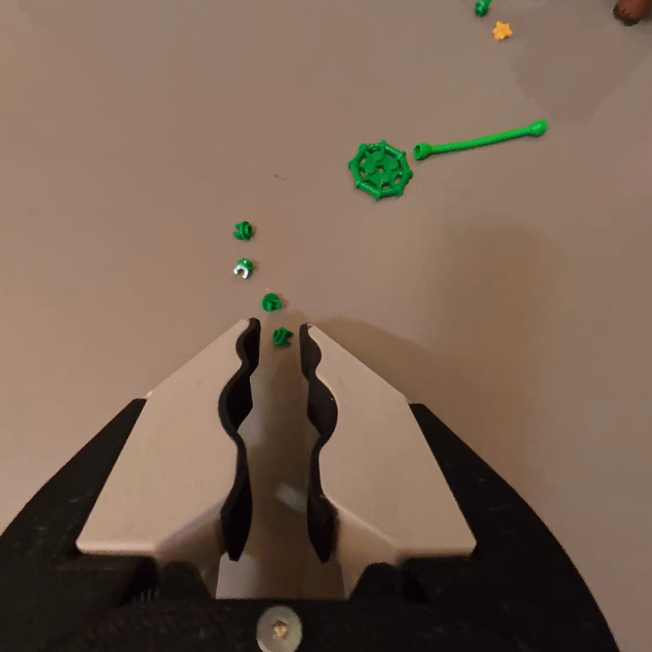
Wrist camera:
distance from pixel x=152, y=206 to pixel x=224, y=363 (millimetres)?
roughly 103 millimetres
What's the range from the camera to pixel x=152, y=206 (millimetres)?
Roughly 171 millimetres from the viewpoint.
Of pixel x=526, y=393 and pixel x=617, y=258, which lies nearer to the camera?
Pretty sure it's pixel x=526, y=393.
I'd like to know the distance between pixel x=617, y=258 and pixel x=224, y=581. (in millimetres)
approx 229 millimetres
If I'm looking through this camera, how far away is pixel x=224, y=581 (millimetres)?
It's about 132 millimetres away.
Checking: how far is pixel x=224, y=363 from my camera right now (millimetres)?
That's 106 millimetres.
